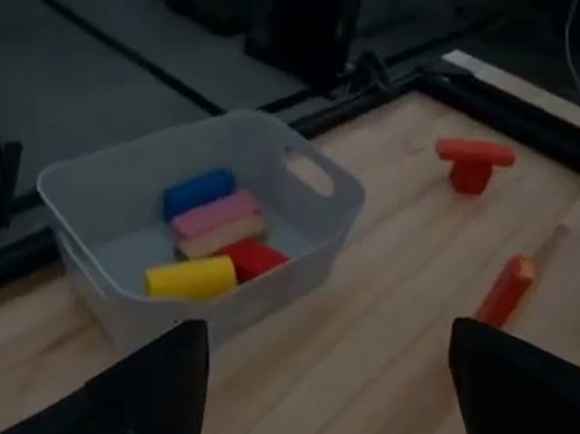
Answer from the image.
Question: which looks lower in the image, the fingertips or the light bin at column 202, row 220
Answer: the fingertips

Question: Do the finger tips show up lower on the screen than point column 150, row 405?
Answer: no

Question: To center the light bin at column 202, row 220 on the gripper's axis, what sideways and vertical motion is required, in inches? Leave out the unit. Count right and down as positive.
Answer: [-3.0, 2.4]

